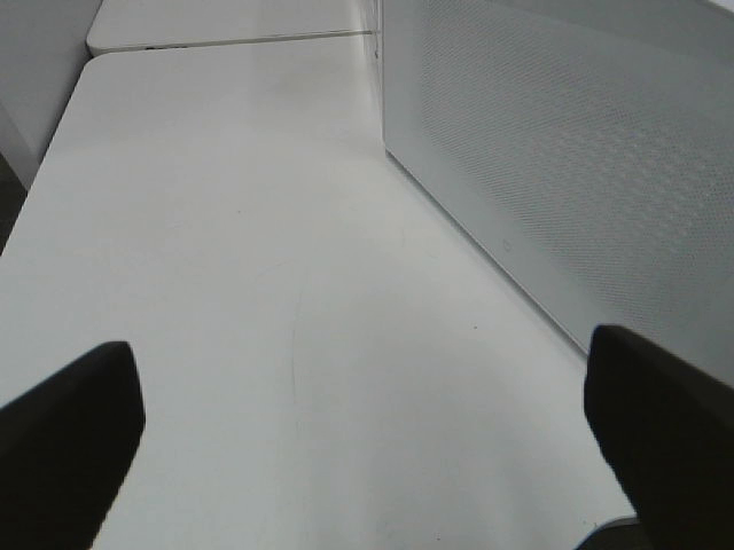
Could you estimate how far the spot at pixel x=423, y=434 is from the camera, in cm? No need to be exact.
36
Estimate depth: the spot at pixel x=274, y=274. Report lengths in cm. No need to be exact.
45
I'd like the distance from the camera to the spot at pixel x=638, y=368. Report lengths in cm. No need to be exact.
10
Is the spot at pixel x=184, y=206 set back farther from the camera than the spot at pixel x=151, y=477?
Yes
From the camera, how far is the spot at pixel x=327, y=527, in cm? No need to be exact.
33
